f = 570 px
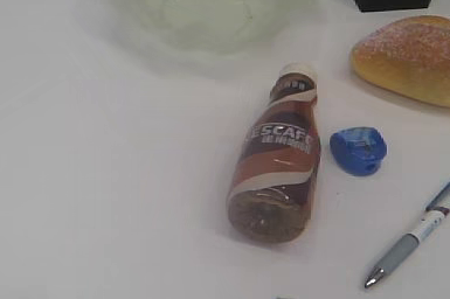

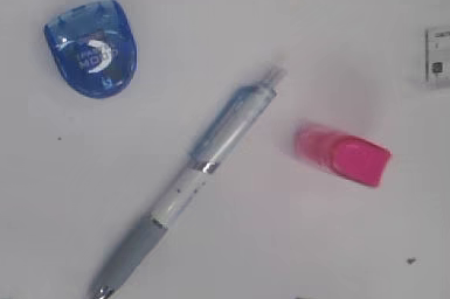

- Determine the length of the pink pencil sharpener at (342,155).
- It's 4.6 centimetres long.
